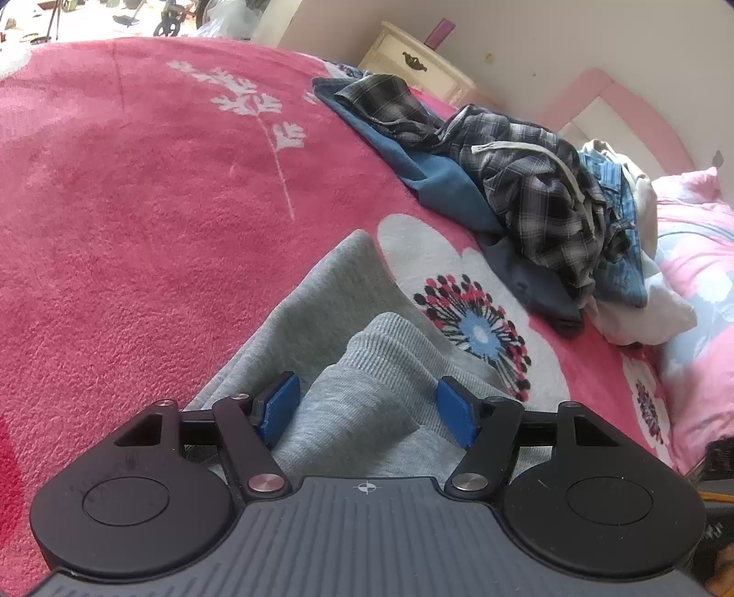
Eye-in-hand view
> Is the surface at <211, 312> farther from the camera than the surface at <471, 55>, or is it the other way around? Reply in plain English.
The surface at <471, 55> is the farther one.
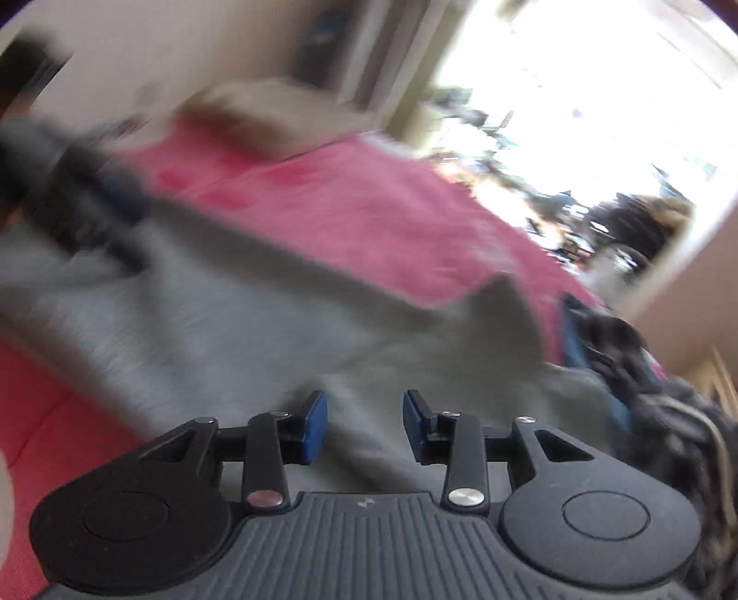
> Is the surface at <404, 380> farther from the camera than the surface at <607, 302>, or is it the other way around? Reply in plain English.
The surface at <607, 302> is the farther one.
